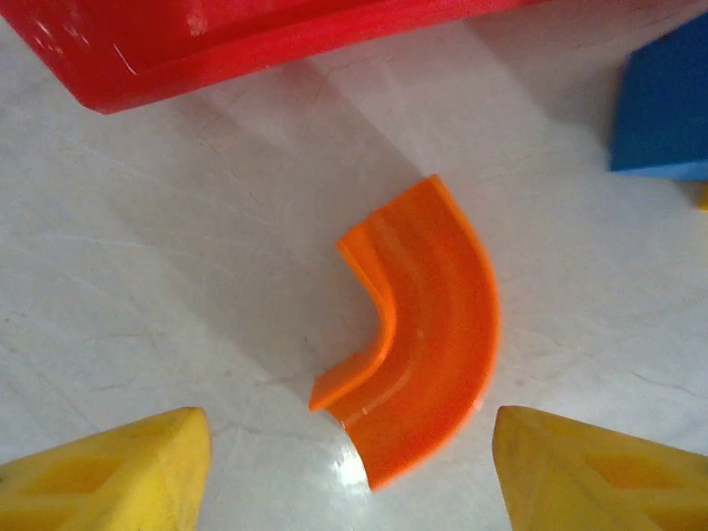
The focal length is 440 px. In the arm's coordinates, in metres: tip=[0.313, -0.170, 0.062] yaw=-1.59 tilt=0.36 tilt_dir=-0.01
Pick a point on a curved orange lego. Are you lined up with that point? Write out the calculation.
Curved orange lego: at (426, 333)
Spot straight below the gripper: (350, 384)
Error right in the image ≈ 0.021 m
Error up in the image ≈ 0.014 m
Image right, in the arm's axes = (cos(yaw), sin(yaw)) = (cos(-1.59), sin(-1.59)) = (-0.019, -1.000)
Image up, in the arm's axes = (-sin(yaw), cos(yaw)) = (1.000, -0.019)
Move = error right * image right + error up * image up = 0.021 * (-0.019, -1.000) + 0.014 * (1.000, -0.019) = (0.014, -0.021) m
New position = tip + move = (0.313, -0.170) + (0.014, -0.021) = (0.327, -0.191) m
Distance to move = sqrt(0.014^2 + (-0.021)^2) = 0.025 m
Lined up (within 0.02 m)? 0.025 >= 0.02, so no
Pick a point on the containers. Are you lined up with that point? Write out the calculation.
Containers: at (222, 45)
Spot straight below the gripper: (350, 384)
Error right in the image ≈ -0.027 m
Error up in the image ≈ 0.082 m
Image right, in the arm's axes = (cos(yaw), sin(yaw)) = (cos(-1.59), sin(-1.59)) = (-0.019, -1.000)
Image up, in the arm's axes = (-sin(yaw), cos(yaw)) = (1.000, -0.019)
Move = error right * image right + error up * image up = -0.027 * (-0.019, -1.000) + 0.082 * (1.000, -0.019) = (0.083, 0.025) m
New position = tip + move = (0.313, -0.170) + (0.083, 0.025) = (0.396, -0.145) m
Distance to move = sqrt(0.083^2 + 0.025^2) = 0.087 m
Lined up (within 0.02 m)? 0.087 >= 0.02, so no
